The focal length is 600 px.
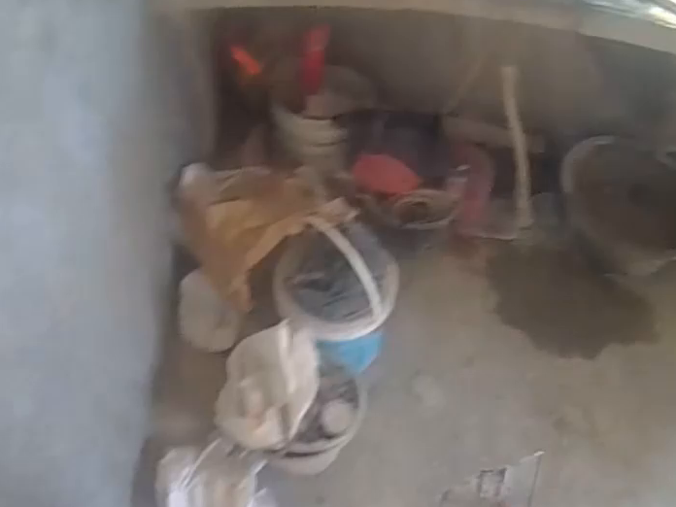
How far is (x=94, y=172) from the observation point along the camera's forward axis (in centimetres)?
112.8

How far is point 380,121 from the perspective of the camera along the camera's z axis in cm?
168.5

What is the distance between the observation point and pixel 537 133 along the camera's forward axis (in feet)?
6.581

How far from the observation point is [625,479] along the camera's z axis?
143.6 centimetres

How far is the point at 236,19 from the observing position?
180.9cm

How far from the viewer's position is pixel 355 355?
5.005 feet

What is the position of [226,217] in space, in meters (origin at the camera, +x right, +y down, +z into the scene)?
(-0.285, -0.096, 1.522)

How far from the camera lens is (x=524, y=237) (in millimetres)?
1956

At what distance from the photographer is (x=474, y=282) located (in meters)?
1.900

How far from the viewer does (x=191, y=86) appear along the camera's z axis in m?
1.725
